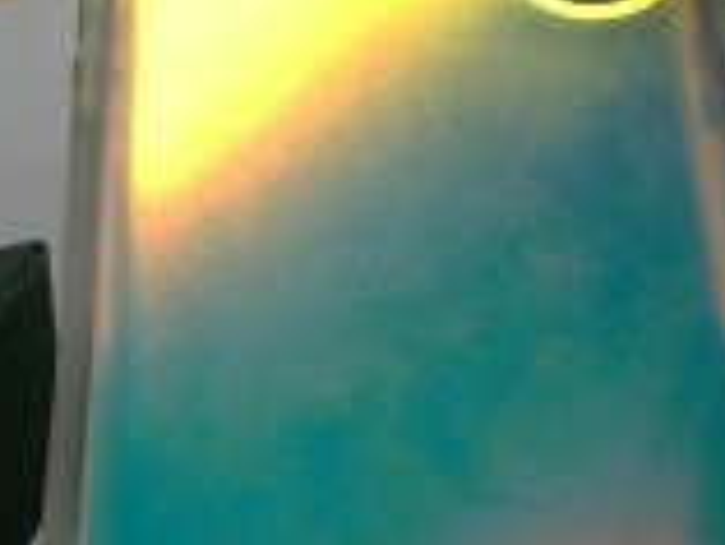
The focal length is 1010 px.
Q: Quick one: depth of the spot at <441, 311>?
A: 88 millimetres or so.
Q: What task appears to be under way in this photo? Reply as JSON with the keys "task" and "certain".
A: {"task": "unclear; possibly a close-up view of a flat, shiny object", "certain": false}
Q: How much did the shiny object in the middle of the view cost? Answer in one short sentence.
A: I can't tell its price from the photo.
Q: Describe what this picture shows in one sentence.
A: A blurry close-up shows a shiny panel-like surface shifting from bright yellow at the upper left to teal and blue, with a pale edge along its left side and a dark shape at the far left.
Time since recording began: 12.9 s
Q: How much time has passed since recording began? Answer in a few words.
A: 12.9 seconds
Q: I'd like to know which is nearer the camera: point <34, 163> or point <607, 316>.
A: Point <607, 316>, it seems.
